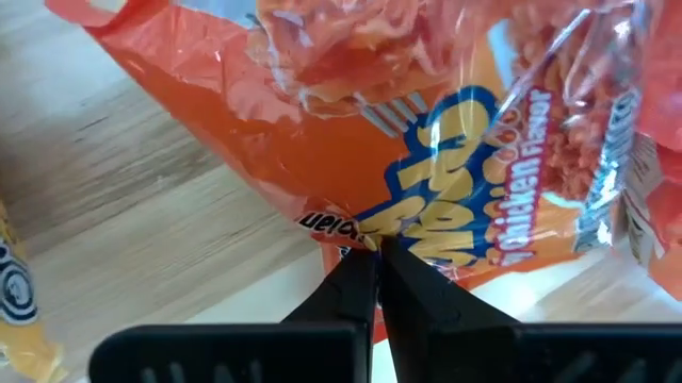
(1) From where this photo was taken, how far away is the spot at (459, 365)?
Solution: 49 mm
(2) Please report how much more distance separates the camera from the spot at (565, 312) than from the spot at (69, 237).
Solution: 59 mm
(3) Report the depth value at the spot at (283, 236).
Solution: 118 mm
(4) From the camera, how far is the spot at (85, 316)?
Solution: 112 mm
